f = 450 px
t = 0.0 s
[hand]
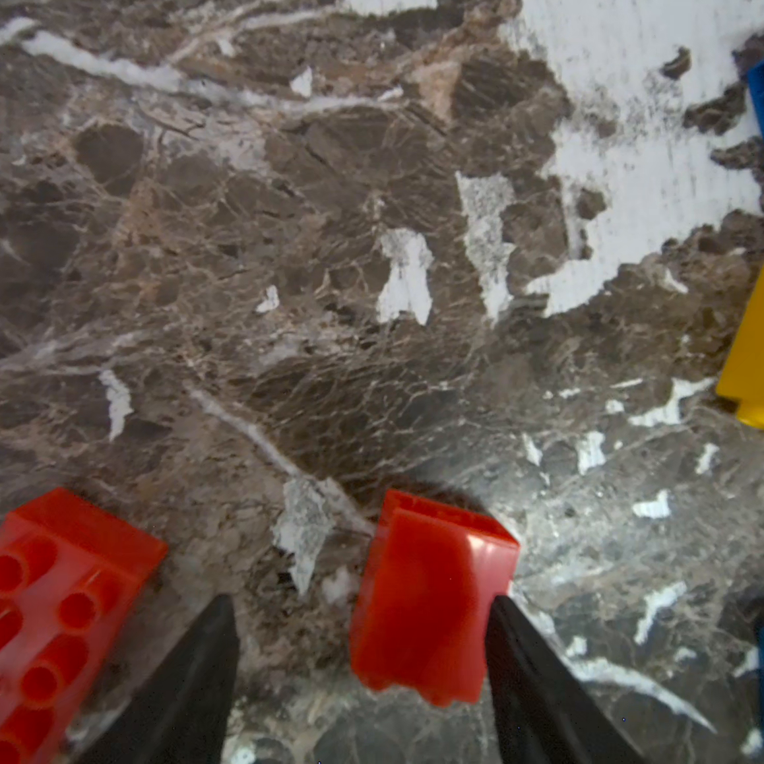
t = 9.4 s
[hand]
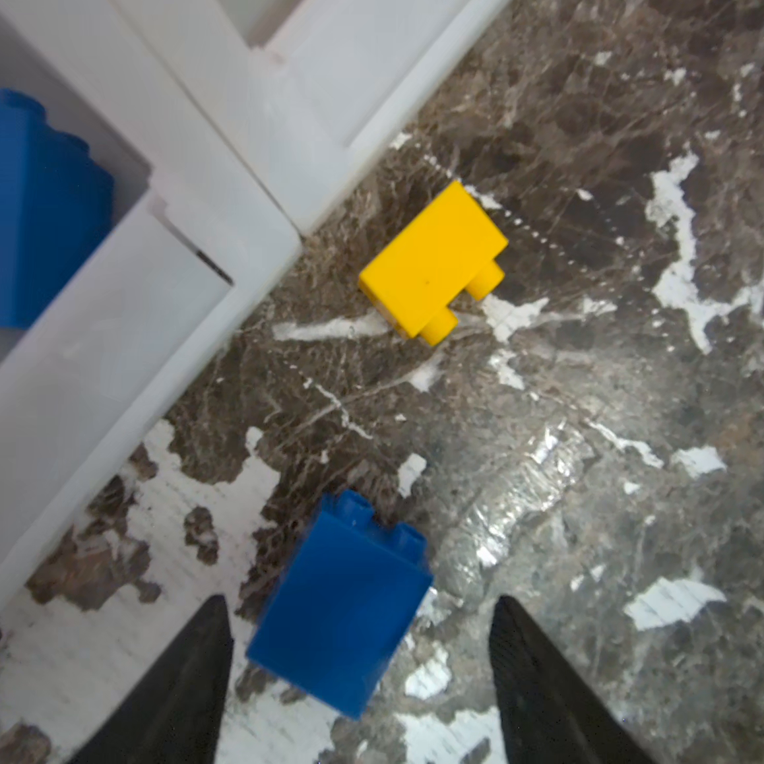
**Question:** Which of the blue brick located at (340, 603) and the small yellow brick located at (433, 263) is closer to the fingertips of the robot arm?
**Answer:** It's the blue brick that's closer.

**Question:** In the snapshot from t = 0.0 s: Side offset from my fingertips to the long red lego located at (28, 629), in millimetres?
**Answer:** 70 mm to the left to line up with the long red lego located at (28, 629).

